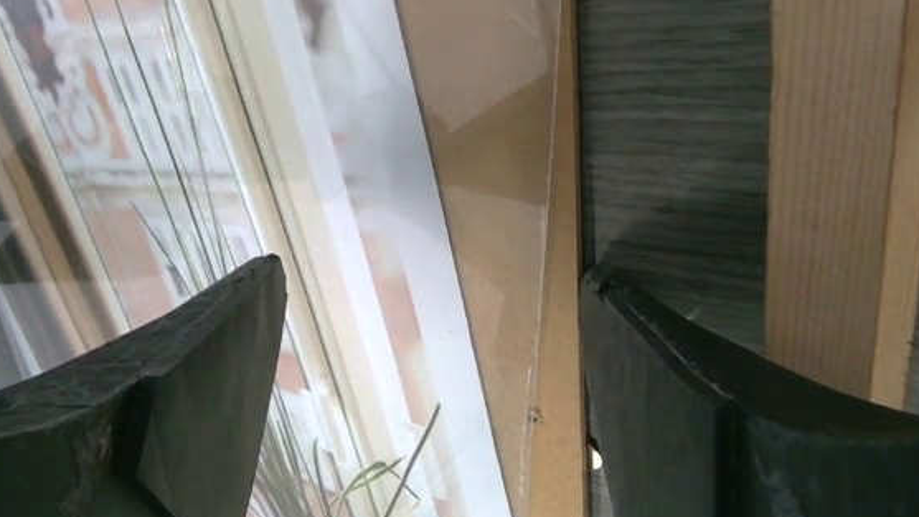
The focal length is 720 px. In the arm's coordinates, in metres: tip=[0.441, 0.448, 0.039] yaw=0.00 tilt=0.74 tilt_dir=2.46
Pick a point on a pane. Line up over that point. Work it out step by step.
Pane: pixel (447, 70)
Spot straight below the gripper: (472, 248)
Gap right in the image: about -0.005 m
Gap up in the image: about 0.041 m
Image right, in the arm's axes = (cos(yaw), sin(yaw)) = (cos(0.00), sin(0.00)) = (1.000, 0.000)
Image up, in the arm's axes = (-sin(yaw), cos(yaw)) = (0.000, 1.000)
Move = gap right * image right + gap up * image up = -0.005 * (1.000, 0.000) + 0.041 * (0.000, 1.000) = (-0.005, 0.041) m
Goal = tip + move = (0.441, 0.448) + (-0.005, 0.041) = (0.436, 0.489) m
Distance to move = sqrt((-0.005)^2 + 0.041^2) = 0.041 m
Lined up before moving (within 0.02 m)? 0.041 >= 0.02, so no
